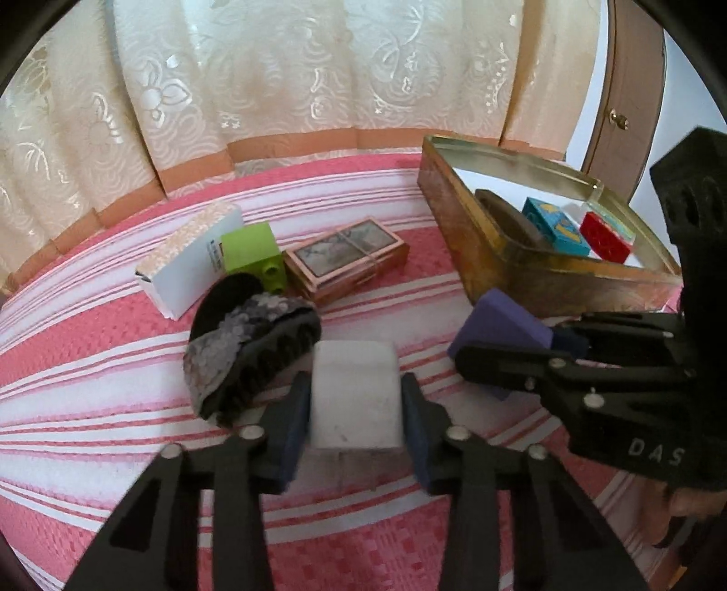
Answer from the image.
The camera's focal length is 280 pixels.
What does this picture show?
It shows two black grippers handling small blocks over a table with a striped cloth and assorted small objects, in front of a curtain.
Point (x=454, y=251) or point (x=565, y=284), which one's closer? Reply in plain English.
point (x=565, y=284)
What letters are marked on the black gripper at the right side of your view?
The letters DAS are marked on it in a light colour.
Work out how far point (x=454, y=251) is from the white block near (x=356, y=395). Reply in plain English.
Looks like 12.8 cm.
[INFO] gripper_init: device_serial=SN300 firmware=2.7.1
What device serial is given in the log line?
SN300
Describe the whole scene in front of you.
Black gripper fingers hold a white block above a table covered with a pink, red and white striped cloth. Around it are a green block, a white box, a dark object with a grey fuzzy patch and a brass-coloured tray with small items in it, while another black gripper on the right holds a purple block. Behind the table are a pale curtain and a brown door.
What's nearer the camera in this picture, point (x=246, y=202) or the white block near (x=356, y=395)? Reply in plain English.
The white block near (x=356, y=395) is nearer the lens.
